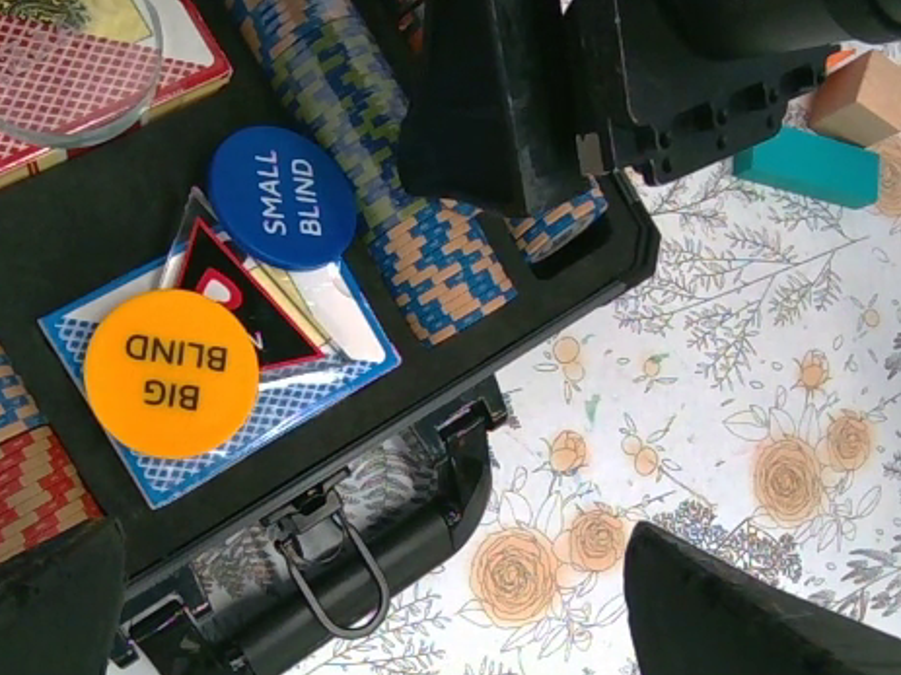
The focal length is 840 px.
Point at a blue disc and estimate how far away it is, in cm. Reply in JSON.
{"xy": [281, 191], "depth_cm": 25.6}
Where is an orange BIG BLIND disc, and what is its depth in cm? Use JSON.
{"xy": [172, 364], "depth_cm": 23.7}
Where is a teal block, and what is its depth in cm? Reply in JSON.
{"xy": [802, 162], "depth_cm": 39.1}
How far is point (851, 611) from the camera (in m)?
0.395
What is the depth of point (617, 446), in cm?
36.4
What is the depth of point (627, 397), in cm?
36.7
